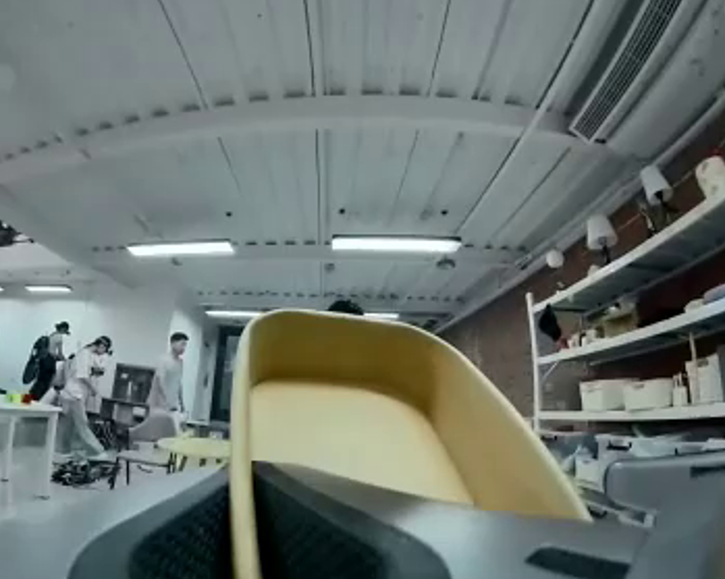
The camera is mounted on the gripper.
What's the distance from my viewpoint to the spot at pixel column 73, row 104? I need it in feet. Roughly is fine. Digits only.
5

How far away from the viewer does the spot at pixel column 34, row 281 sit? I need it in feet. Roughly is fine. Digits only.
11

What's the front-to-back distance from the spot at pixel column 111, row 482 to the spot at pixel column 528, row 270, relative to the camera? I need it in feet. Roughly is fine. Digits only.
7

